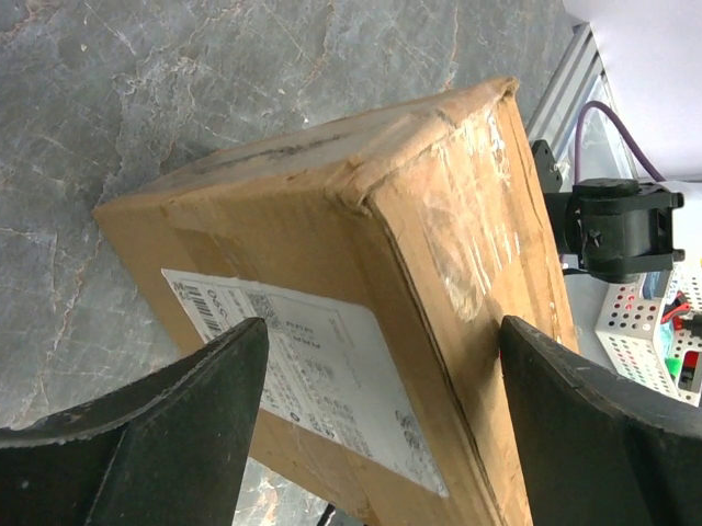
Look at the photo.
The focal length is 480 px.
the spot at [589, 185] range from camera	40.7 cm
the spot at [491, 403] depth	13.3 cm
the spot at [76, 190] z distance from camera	23.6 cm
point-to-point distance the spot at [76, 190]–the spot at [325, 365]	16.4 cm
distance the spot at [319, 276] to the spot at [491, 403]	6.1 cm
